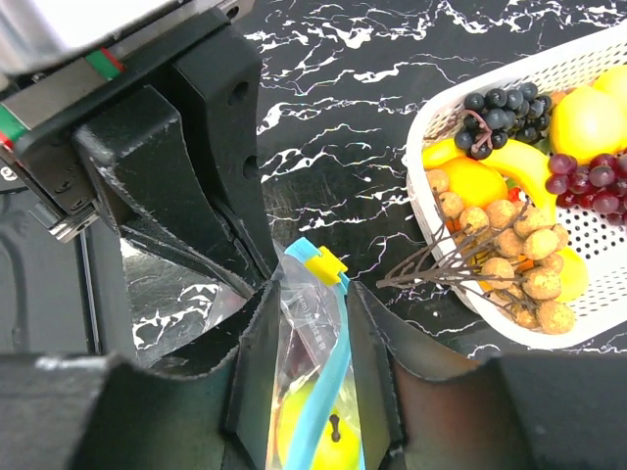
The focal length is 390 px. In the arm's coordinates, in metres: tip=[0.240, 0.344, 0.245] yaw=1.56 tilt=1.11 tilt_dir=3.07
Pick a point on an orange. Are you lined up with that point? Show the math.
Orange: at (477, 183)
Where the gripper would land if lowered straight down: (310, 291)
Error right in the image ≈ 0.159 m
Error up in the image ≈ 0.109 m
Image right, in the arm's axes = (cos(yaw), sin(yaw)) = (cos(1.56), sin(1.56)) = (0.011, 1.000)
Image up, in the arm's axes = (-sin(yaw), cos(yaw)) = (-1.000, 0.011)
Move = error right × image right + error up × image up = 0.159 × (0.011, 1.000) + 0.109 × (-1.000, 0.011) = (-0.107, 0.160) m
New position = tip + move = (0.240, 0.344) + (-0.107, 0.160) = (0.133, 0.504) m
Distance to move = √((-0.107)² + 0.160²) = 0.192 m
Lined up (within 0.02 m)? 0.192 ≥ 0.02, so no
